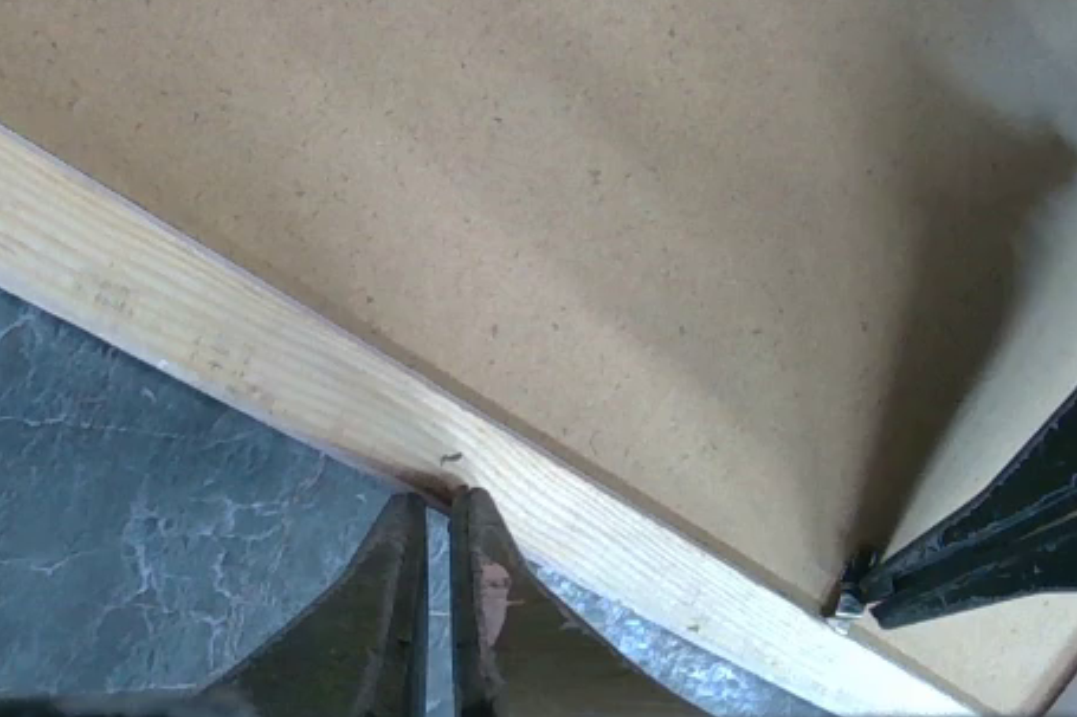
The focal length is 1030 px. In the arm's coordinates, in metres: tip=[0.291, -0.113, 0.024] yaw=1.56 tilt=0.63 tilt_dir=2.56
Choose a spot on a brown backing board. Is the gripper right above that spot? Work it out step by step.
Brown backing board: pixel (723, 119)
Going straight down, the gripper lands at: (409, 480)
Error right in the image: about 0.053 m
Error up in the image: about 0.052 m
Image right, in the arm's axes = (cos(yaw), sin(yaw)) = (cos(1.56), sin(1.56)) = (0.011, 1.000)
Image up, in the arm's axes = (-sin(yaw), cos(yaw)) = (-1.000, 0.011)
Move = error right * image right + error up * image up = 0.053 * (0.011, 1.000) + 0.052 * (-1.000, 0.011) = (-0.051, 0.054) m
Goal = tip + move = (0.291, -0.113) + (-0.051, 0.054) = (0.240, -0.059) m
Distance to move = sqrt((-0.051)^2 + 0.054^2) = 0.074 m
Lined up (within 0.02 m)? 0.074 >= 0.02, so no
